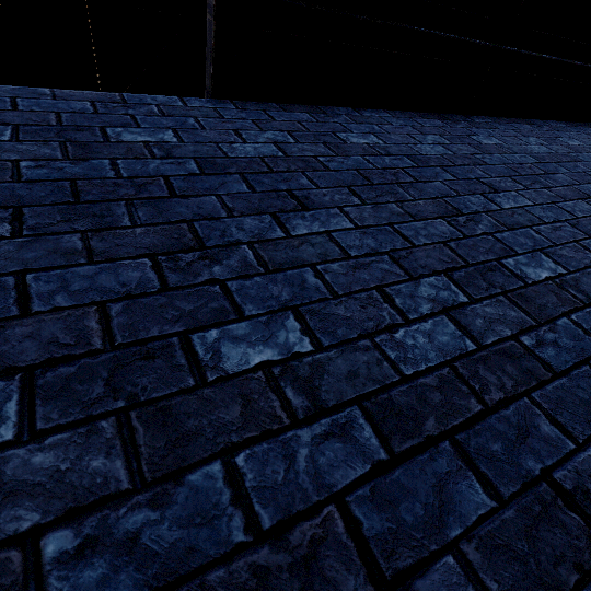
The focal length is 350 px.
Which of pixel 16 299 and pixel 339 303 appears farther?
pixel 339 303

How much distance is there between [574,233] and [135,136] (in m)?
2.57

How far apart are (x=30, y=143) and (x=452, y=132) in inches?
126

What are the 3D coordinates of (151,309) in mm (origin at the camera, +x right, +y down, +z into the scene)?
(-435, 43, 1046)

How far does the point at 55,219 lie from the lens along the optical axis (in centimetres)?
125

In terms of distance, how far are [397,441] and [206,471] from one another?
49 cm

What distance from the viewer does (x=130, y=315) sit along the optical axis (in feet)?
3.32

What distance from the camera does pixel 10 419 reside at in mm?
736

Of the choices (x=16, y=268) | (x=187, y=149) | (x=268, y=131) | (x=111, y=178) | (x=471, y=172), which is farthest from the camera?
(x=471, y=172)

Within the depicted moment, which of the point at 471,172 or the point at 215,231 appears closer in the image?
the point at 215,231

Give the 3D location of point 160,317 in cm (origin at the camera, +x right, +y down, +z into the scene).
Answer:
(-40, 7, 103)

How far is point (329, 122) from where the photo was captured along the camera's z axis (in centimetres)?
276

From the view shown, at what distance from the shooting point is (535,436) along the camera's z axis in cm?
101

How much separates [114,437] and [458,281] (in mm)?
1378

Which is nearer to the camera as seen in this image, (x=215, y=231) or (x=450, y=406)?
(x=450, y=406)

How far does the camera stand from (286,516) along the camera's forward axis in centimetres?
71

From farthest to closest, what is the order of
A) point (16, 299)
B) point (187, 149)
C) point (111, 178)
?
1. point (187, 149)
2. point (111, 178)
3. point (16, 299)

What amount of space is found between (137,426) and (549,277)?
186 centimetres

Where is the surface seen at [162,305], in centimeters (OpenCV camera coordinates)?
(-41, 3, 106)

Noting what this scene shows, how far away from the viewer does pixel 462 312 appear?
4.46 feet

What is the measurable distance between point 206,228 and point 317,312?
0.59 meters

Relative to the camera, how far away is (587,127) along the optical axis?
4916 mm

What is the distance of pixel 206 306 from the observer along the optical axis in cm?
110
